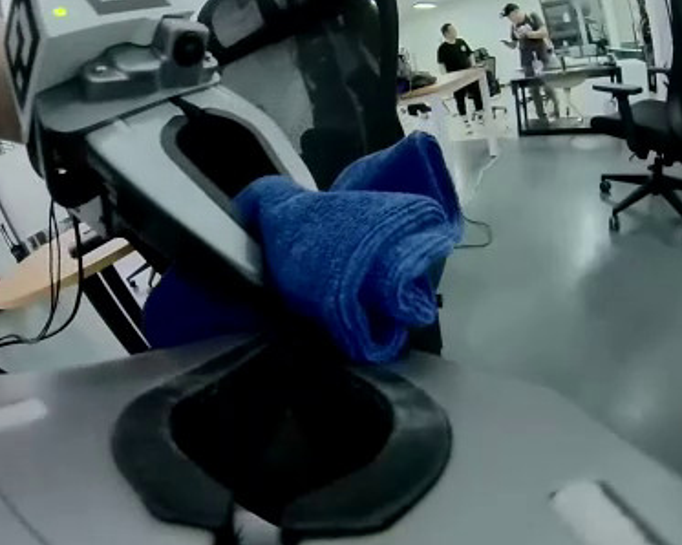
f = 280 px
Between the spot at (494, 42) and the spot at (183, 209), the object deeper in the scene is the spot at (494, 42).
Along the camera's viewing axis, the spot at (468, 169) is 215 cm out.
Of the spot at (331, 269) and the spot at (293, 41), the one in front from the camera's view is the spot at (331, 269).
Looking through the camera, the spot at (42, 130) is about 7 cm away.
The Euclidean distance from the spot at (468, 169) to the spot at (532, 114) measures 205 cm.
The depth of the spot at (532, 114) is 298 cm.
